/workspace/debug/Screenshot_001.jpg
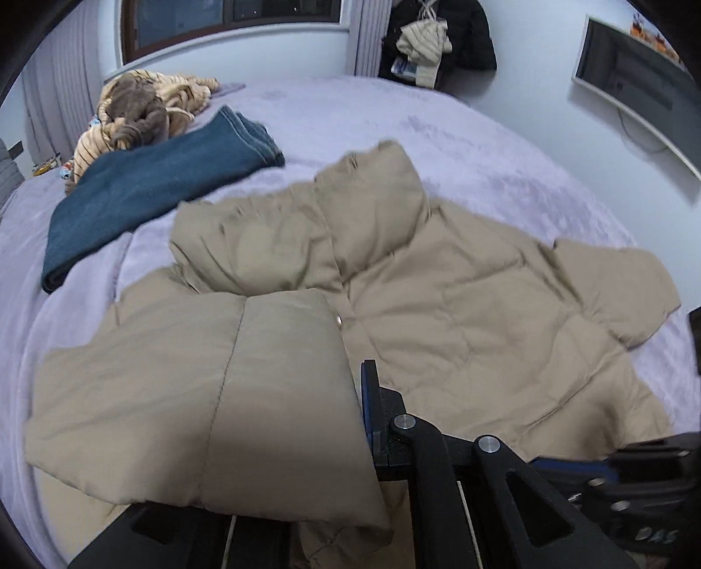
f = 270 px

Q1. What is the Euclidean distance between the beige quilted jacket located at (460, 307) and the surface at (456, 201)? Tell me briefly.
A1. 17.8cm

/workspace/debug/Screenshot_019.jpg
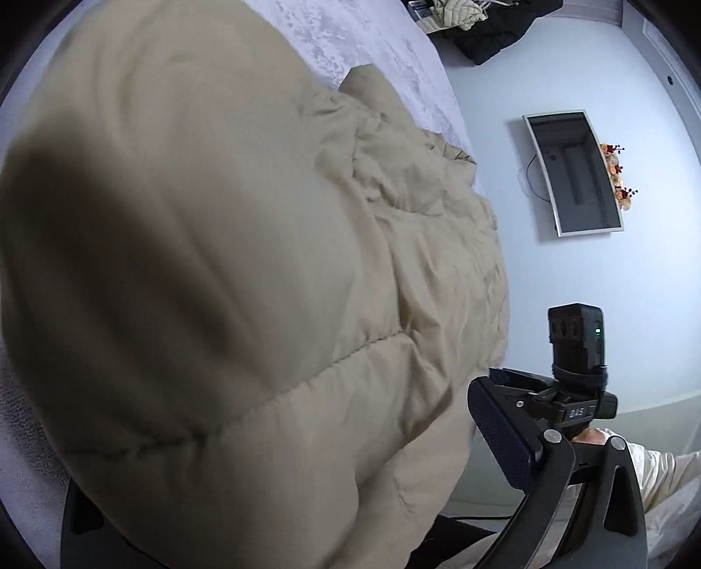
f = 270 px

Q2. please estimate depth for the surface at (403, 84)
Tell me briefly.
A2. About 37.9cm.

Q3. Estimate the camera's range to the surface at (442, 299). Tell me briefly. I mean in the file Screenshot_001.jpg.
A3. Close to 19.7cm.

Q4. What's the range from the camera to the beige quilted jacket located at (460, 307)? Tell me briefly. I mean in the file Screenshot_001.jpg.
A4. I'd say 19.3cm.

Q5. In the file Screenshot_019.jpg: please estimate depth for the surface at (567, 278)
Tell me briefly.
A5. Estimated at 116.3cm.

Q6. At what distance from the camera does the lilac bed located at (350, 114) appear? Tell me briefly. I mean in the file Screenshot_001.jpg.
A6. Roughly 55.9cm from the viewpoint.

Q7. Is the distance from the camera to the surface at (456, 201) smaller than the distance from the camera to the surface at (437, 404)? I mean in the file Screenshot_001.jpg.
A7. No

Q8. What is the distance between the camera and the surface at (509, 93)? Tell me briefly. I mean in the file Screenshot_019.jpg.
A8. Close to 111.9cm.

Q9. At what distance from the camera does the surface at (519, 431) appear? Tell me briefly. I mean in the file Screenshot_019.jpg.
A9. 6.8cm from the camera.

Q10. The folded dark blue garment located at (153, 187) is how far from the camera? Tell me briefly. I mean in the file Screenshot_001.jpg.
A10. I'd say 29.4cm.

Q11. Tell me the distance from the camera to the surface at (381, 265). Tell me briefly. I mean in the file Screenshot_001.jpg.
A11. About 20.7cm from the camera.

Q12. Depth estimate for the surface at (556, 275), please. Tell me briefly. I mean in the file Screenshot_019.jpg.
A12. 120.3cm, roughly.

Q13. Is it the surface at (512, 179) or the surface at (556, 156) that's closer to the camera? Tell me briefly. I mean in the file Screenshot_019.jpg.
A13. That would be the surface at (556, 156).

